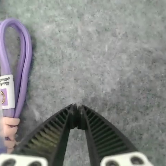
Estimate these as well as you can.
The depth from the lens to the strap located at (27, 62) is 0.150 m.
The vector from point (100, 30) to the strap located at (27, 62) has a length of 0.079 m.
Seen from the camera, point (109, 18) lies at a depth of 0.163 m.
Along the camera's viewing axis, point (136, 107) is 0.140 m out.
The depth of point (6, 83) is 0.131 m.
